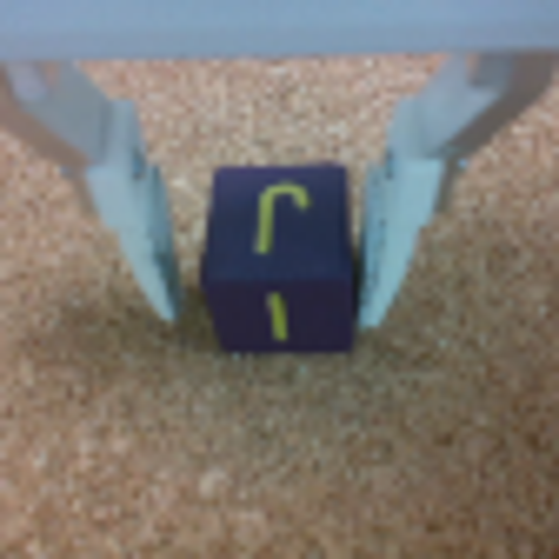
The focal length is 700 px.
- how far away is the spot at pixel (442, 409) from the camera in this shot
(Unit: inches) Answer in JSON.
- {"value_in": 6.8}
- Which is nearer in depth, the spot at pixel (196, 116) or the spot at pixel (236, 269)? Answer in JSON.
- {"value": "spot at pixel (236, 269)"}
- What's the camera's distance to the spot at pixel (462, 336) (inches)? Answer in JSON.
- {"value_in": 7.2}
- How much distance separates the camera from the spot at pixel (103, 409) (inches)? Answer in JSON.
- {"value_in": 7.0}
- Give me the range from the camera to the spot at pixel (216, 316). (Unit: inches) Answer in JSON.
- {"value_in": 7.3}
- Work out how far the spot at pixel (89, 455) is from the camera's viewpoint. (Unit: inches) Answer in JSON.
- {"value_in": 6.8}
